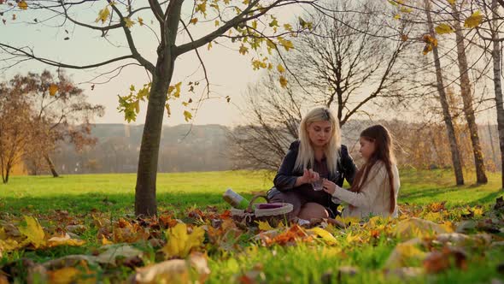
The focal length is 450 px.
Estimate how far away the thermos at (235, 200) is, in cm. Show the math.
Edge pixels: (224, 192), (247, 207)
Real size across the line of sight ~ 30.0 cm
Size in the image = sqrt((247 - 224)**2 + (207 - 192)**2) = 27 px
Distance from the camera = focal length * real size / size in the image = 450 * 30.0 / 27 = 500.0 cm
